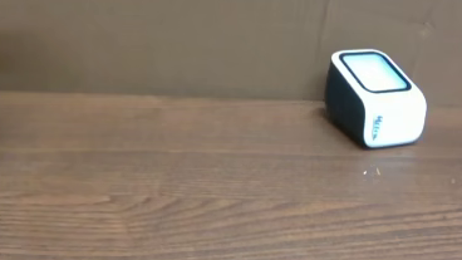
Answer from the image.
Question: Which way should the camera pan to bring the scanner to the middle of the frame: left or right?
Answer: Right.

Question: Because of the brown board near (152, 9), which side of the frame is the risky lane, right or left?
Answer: Left.

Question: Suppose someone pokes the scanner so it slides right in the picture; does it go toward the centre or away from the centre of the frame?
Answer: Away from the centre.

